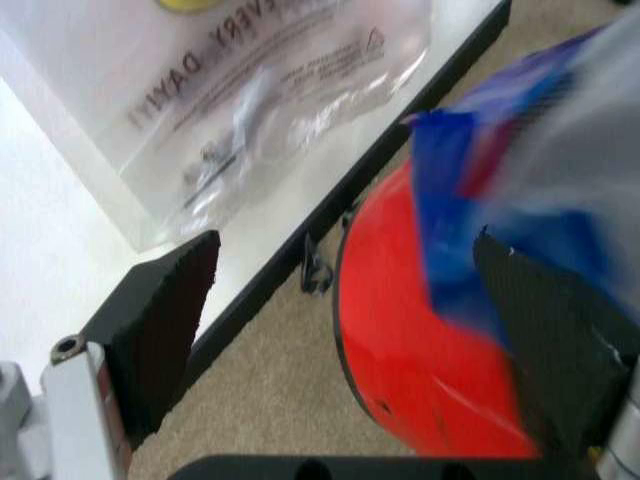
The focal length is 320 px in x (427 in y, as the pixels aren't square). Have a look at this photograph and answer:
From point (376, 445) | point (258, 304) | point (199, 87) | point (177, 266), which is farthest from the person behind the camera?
point (258, 304)

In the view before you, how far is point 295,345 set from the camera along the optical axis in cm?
49.6

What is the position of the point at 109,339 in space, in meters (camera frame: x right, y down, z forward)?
(-0.046, 0.016, 0.071)

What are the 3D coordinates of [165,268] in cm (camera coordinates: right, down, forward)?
(-4.4, 0.6, 9.3)

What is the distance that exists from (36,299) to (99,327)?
0.334 m

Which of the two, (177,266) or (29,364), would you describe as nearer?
(177,266)

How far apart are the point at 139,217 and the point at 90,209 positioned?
0.067 meters

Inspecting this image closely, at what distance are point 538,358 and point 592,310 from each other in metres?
0.018

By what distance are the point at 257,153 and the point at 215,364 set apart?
290mm

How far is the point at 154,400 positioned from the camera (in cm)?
8.2

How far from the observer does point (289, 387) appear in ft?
1.549

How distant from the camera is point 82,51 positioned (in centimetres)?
22.1

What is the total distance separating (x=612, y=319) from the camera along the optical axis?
3.07 inches

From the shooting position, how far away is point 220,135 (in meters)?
0.318

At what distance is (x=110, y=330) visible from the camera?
7.4cm

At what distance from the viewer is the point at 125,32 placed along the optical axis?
24.0 centimetres

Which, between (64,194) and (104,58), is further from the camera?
(64,194)
